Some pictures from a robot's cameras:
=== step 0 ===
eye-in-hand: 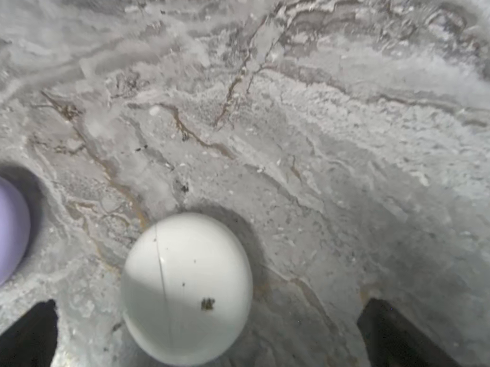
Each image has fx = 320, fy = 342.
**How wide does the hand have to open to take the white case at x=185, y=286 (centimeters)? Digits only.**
4.9

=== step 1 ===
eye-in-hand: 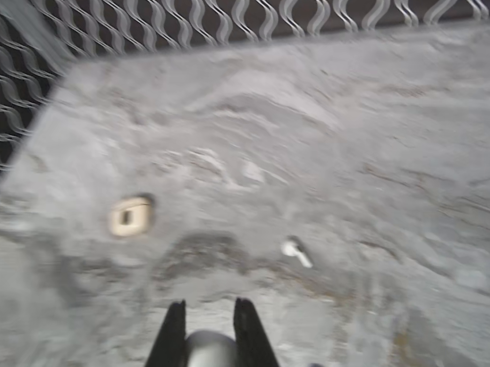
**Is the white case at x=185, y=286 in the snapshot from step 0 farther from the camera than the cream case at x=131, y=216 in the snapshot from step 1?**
No.

